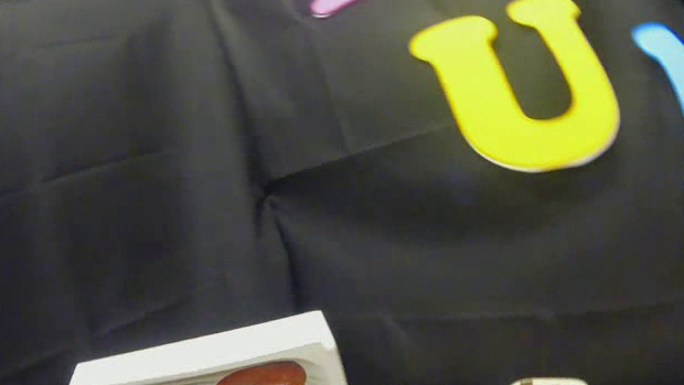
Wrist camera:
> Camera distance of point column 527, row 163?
about 50.5 centimetres
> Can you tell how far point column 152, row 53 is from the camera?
about 84.8 centimetres
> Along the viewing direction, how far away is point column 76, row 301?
about 69.1 centimetres
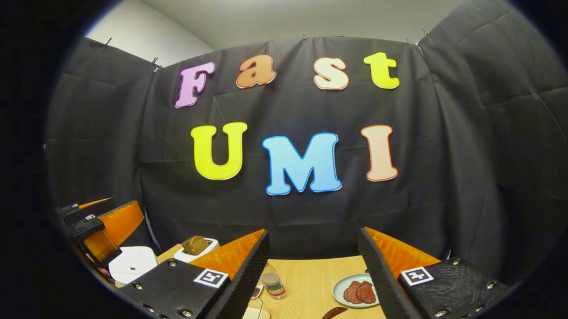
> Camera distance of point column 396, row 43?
about 83.3 centimetres
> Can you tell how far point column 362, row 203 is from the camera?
about 75.9 centimetres
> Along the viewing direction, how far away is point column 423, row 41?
about 73.2 centimetres
